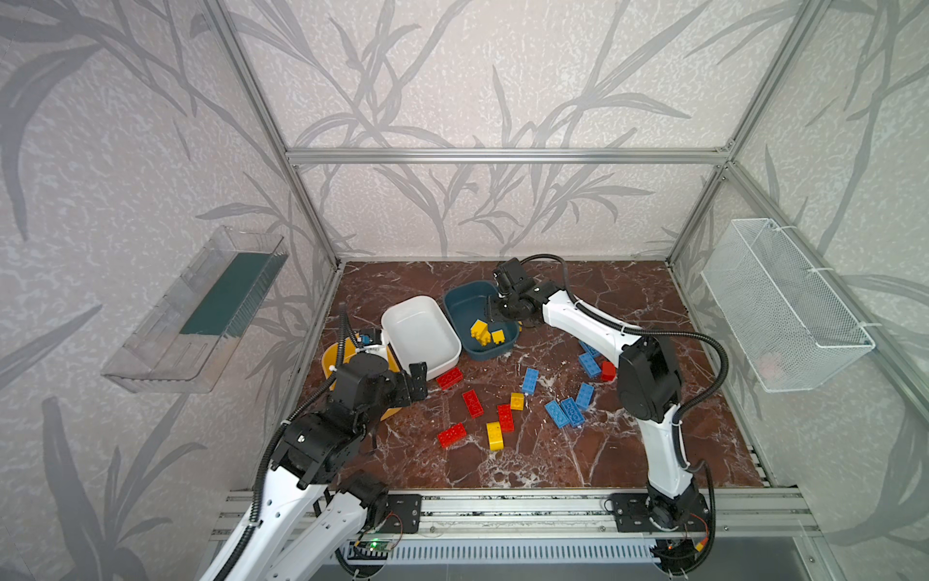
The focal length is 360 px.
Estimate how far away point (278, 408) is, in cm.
95.2
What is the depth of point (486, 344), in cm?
100.8
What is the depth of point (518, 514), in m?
0.761
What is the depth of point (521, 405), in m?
0.898
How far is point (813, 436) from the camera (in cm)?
74.8
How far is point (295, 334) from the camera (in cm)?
104.6
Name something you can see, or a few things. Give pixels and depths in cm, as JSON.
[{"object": "yellow lego brick", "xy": [494, 432], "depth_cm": 84.5}, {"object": "small yellow lego", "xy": [516, 403], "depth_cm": 89.6}, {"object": "red lego brick", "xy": [456, 433], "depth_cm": 84.4}, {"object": "blue lego brick", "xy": [584, 398], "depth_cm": 90.3}, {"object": "red lego brick", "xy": [506, 417], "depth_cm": 86.3}, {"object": "blue lego brick", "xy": [531, 381], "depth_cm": 93.5}]
